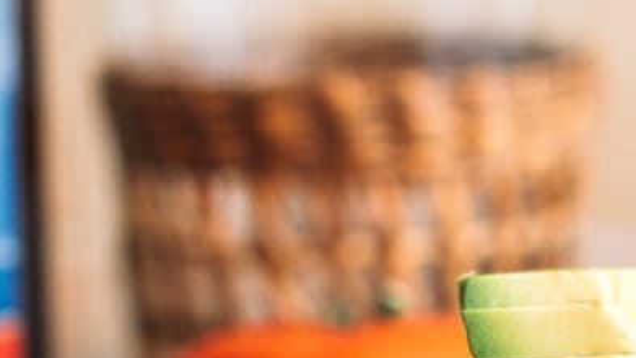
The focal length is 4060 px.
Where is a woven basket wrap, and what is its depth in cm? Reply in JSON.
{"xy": [340, 184], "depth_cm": 72.2}
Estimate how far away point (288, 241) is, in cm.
72.7
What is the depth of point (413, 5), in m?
0.76
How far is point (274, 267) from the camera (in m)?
0.73
